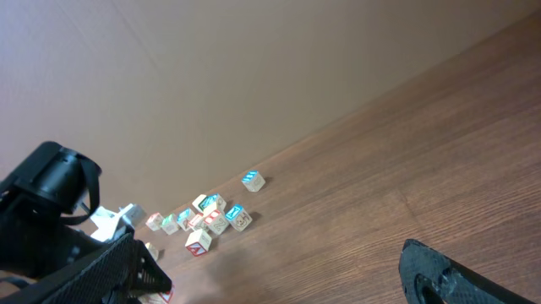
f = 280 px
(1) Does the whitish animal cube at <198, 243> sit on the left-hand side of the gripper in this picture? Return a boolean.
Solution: true
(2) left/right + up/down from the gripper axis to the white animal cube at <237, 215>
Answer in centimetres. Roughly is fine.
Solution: 5 cm left and 22 cm down
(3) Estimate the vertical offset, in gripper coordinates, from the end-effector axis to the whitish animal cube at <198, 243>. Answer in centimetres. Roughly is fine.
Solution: 26 cm down
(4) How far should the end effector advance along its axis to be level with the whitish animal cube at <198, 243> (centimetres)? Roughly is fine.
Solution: 29 cm
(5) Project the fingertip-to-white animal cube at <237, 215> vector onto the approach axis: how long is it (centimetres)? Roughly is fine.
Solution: 30 cm
